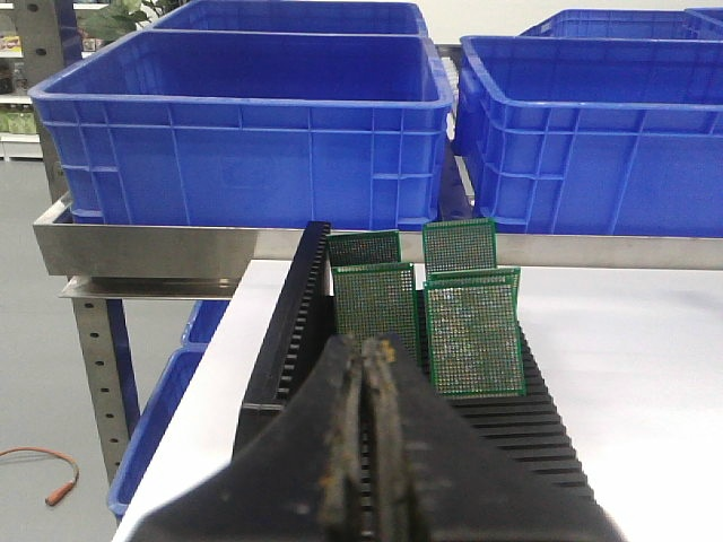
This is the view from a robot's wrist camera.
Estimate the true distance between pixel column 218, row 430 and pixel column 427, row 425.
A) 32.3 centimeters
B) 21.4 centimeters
A
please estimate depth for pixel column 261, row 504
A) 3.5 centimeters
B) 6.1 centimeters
B
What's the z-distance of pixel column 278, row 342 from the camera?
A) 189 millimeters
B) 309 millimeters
B
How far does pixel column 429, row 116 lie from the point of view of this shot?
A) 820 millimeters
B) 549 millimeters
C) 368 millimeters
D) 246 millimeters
B
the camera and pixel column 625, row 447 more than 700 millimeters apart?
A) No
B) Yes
A
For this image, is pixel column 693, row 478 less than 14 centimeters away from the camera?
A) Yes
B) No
B
